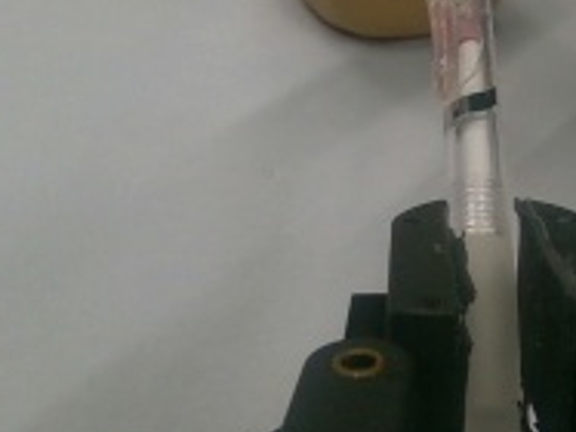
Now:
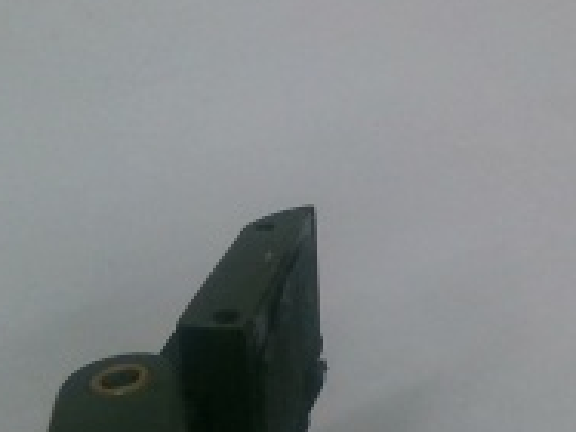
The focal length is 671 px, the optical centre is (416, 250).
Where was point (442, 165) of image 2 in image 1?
out of view
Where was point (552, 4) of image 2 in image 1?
[124, 65]
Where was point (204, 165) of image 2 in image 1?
out of view
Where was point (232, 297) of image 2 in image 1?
on the gripper
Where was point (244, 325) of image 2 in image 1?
on the gripper
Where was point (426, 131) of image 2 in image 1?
out of view
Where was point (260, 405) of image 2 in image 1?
on the gripper
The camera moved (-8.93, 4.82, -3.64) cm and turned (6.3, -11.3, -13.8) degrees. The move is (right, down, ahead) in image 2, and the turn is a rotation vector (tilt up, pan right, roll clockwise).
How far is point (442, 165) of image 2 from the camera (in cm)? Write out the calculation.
Same point in image 1: out of view, so can't triangulate
Depth ~ 19.2 cm
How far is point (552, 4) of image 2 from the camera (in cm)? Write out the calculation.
Same point in image 1: (124, 65)
Lens distortion: small
Corrected for the turn = (124, 65) rotated by (-6.3, 11.3, 13.8) degrees = (314, 106)
Shift in x = 314 - 552 = -238 px
Pixels from centre = 314 - 416 = -102 px
Depth = (focal length * move right - pixels from centre * move ahead) / shift = (671 * (-8.93) - (-102) * (-3.64)) / (-238) = (-5992.03 - 371.28) / (-238) = -6363.31 / (-238) = 26.7 cm
